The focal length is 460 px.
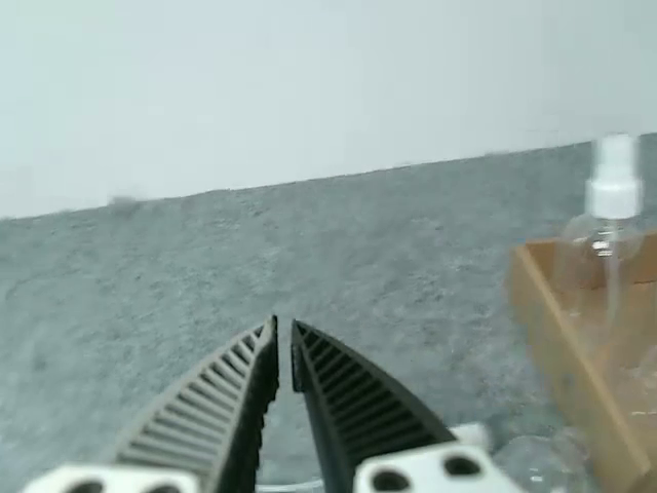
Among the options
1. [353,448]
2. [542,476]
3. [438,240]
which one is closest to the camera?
[353,448]

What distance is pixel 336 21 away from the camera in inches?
15.59

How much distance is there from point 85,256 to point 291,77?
9.41 inches

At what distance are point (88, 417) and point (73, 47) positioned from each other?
0.311 meters

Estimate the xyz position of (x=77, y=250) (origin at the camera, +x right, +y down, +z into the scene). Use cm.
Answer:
(-21.6, 0.0, 40.1)

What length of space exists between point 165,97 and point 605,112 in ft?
1.399

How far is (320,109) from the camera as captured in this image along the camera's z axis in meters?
0.446

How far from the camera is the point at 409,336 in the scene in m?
0.298

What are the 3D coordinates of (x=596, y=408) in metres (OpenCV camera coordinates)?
(0.134, 0.079, 0.231)

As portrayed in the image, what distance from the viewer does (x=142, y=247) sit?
1.293 ft

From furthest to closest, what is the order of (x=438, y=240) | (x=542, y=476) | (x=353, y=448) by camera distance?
(x=438, y=240) → (x=542, y=476) → (x=353, y=448)

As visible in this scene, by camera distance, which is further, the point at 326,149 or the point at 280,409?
the point at 326,149

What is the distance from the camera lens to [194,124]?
45.3 cm

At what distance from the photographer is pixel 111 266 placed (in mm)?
381

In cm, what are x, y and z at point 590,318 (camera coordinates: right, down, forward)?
(16.5, 4.3, 29.2)

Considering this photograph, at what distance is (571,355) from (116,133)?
432mm

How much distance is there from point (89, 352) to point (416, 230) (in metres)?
0.254

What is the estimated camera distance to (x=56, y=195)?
1.631 ft

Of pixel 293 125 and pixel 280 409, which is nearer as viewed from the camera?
pixel 280 409

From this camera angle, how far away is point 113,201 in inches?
19.85

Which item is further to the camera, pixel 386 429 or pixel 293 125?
pixel 293 125

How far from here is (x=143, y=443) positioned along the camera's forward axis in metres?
0.081

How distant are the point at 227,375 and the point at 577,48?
1.485ft
